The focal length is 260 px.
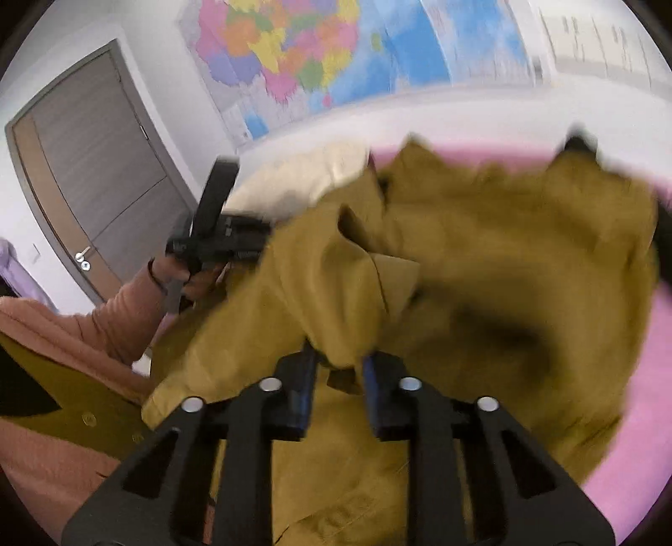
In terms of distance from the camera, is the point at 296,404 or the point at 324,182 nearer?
the point at 296,404

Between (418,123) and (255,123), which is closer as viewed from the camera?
(418,123)

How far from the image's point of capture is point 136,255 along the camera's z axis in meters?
1.23

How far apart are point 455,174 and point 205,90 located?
0.90 meters

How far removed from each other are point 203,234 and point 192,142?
1.17 metres

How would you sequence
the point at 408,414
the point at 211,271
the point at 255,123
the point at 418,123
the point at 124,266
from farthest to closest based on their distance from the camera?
the point at 124,266, the point at 255,123, the point at 418,123, the point at 211,271, the point at 408,414

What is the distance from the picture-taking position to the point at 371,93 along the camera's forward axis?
413 mm

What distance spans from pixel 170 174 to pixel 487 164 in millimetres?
1702

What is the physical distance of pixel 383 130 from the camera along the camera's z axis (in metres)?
0.46

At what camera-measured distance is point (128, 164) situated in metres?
1.08

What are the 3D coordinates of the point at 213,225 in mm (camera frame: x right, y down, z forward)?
(-134, -52, 256)

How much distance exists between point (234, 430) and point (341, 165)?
462 millimetres

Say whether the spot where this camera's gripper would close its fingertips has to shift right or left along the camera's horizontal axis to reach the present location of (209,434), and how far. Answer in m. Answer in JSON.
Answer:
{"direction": "left", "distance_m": 0.039}

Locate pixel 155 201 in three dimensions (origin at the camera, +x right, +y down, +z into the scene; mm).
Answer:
(-1130, -445, 1284)

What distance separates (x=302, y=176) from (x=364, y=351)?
40.4 centimetres

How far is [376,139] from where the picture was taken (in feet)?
1.60

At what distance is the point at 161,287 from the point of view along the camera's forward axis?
290mm

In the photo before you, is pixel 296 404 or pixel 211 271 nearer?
pixel 296 404

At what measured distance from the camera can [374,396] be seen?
7.5 cm

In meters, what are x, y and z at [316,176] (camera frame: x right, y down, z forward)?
(-0.037, -0.168, 0.429)

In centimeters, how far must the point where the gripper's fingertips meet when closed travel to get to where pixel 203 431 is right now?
8.3

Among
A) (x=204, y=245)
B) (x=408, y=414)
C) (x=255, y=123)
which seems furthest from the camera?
(x=255, y=123)

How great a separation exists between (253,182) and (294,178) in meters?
0.17

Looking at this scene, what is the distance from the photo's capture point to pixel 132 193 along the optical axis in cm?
115.2

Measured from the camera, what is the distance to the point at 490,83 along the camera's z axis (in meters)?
0.27

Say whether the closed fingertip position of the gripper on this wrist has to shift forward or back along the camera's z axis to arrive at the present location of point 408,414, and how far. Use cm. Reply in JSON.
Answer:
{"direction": "back", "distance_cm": 6.3}

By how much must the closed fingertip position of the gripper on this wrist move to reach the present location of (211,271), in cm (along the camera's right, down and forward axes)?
(-15.7, -3.8, 16.6)
